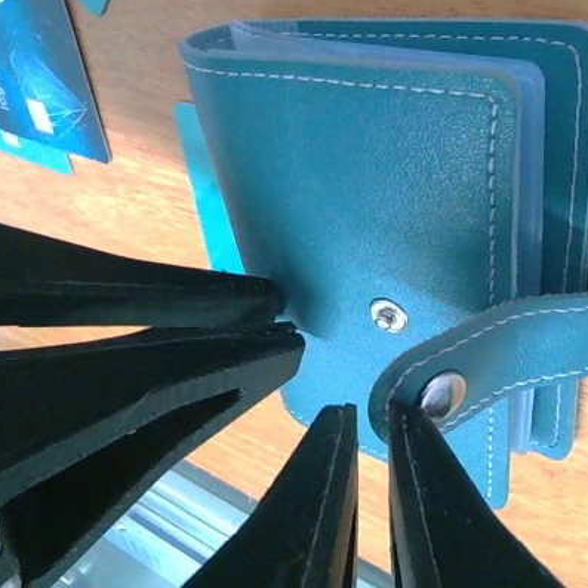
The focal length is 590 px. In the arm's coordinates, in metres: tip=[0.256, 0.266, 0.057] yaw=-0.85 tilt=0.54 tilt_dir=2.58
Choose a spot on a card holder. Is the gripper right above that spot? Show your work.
Card holder: at (378, 184)
Going straight down, the gripper lands at: (434, 344)
Error right in the image ≈ -0.013 m
Error up in the image ≈ 0.032 m
Image right, in the arm's axes = (cos(yaw), sin(yaw)) = (cos(-0.85), sin(-0.85)) = (0.660, -0.751)
Image up, in the arm's axes = (-sin(yaw), cos(yaw)) = (0.751, 0.660)
Move = error right × image right + error up × image up = -0.013 × (0.660, -0.751) + 0.032 × (0.751, 0.660) = (0.015, 0.031) m
Goal = tip + move = (0.256, 0.266) + (0.015, 0.031) = (0.271, 0.297) m
Length of the move = √(0.015² + 0.031²) = 0.034 m
Lined up (within 0.02 m)? 0.034 ≥ 0.02, so no
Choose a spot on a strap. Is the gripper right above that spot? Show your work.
Strap: at (529, 342)
Going straight down, the gripper lands at: (434, 344)
Error right in the image ≈ 0.018 m
Error up in the image ≈ 0.014 m
Image right, in the arm's axes = (cos(yaw), sin(yaw)) = (cos(-0.85), sin(-0.85)) = (0.660, -0.751)
Image up, in the arm's axes = (-sin(yaw), cos(yaw)) = (0.751, 0.660)
Move = error right × image right + error up × image up = 0.018 × (0.660, -0.751) + 0.014 × (0.751, 0.660) = (0.022, -0.004) m
Goal = tip + move = (0.256, 0.266) + (0.022, -0.004) = (0.278, 0.262) m
Length of the move = √(0.022² + (-0.004)²) = 0.022 m
Lined up (within 0.02 m)? 0.022 ≥ 0.02, so no
